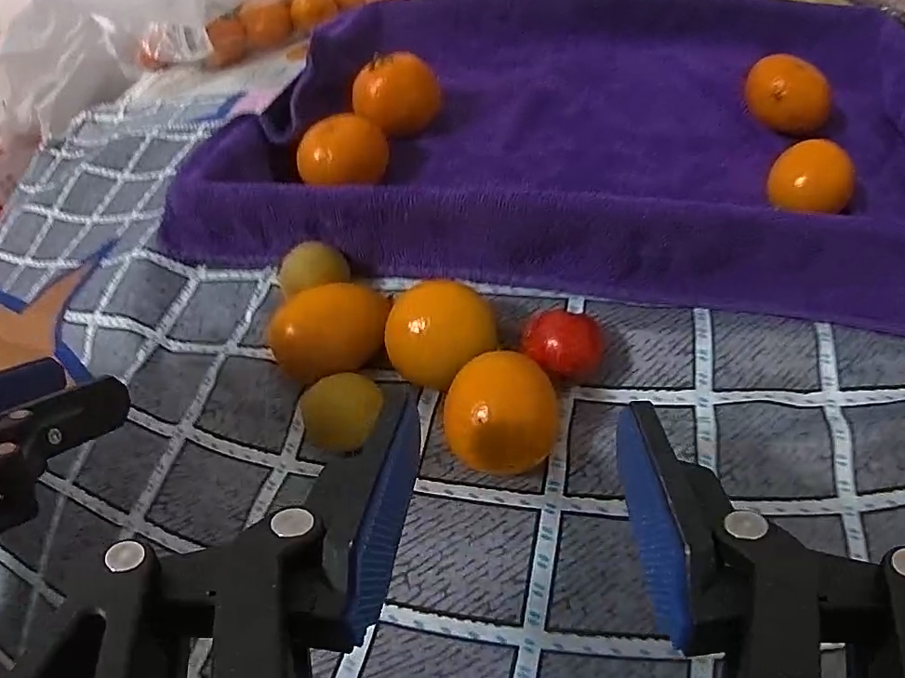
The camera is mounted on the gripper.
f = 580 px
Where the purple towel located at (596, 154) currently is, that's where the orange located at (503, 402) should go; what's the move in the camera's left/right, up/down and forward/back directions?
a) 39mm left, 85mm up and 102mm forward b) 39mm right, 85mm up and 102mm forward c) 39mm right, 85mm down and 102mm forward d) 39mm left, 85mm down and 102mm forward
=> b
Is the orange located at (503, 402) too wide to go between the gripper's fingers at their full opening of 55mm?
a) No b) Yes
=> a
